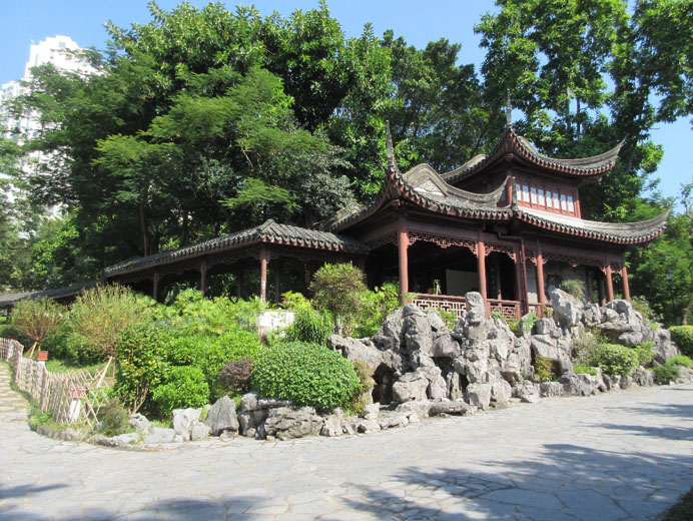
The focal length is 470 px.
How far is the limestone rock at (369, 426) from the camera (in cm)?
725.8
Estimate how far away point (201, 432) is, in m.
7.141
